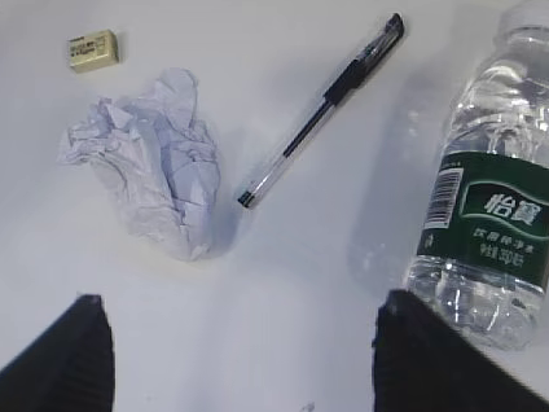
side offset the waste paper at (152, 163):
4.3 centimetres left.
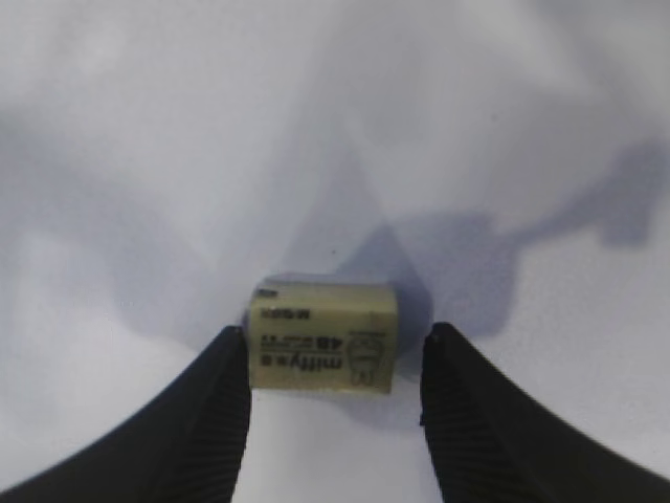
side offset the small eraser at (322, 351):
0.2 centimetres left.
